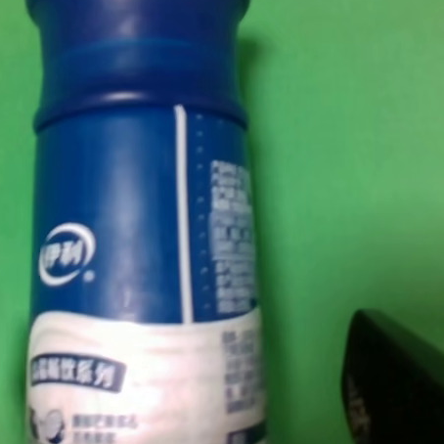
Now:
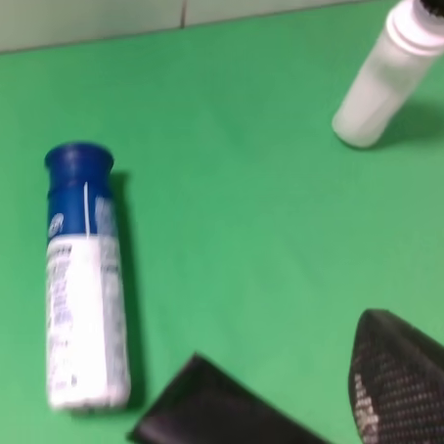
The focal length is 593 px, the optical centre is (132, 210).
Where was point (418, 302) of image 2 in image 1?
out of view
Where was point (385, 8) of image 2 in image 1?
out of view
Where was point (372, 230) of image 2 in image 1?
out of view
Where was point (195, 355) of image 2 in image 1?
out of view
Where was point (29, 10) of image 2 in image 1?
out of view
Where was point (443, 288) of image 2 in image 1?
out of view
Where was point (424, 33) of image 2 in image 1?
out of view
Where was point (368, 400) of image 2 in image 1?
on the gripper
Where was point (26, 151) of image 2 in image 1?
out of view
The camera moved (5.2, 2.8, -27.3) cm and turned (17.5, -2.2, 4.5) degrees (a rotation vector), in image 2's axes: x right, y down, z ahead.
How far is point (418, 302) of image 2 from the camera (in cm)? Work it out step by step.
Match in image 1: out of view, so can't triangulate
Depth ≈ 40.5 cm
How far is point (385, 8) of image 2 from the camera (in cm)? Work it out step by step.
Match in image 1: out of view, so can't triangulate
Depth ≈ 53.8 cm
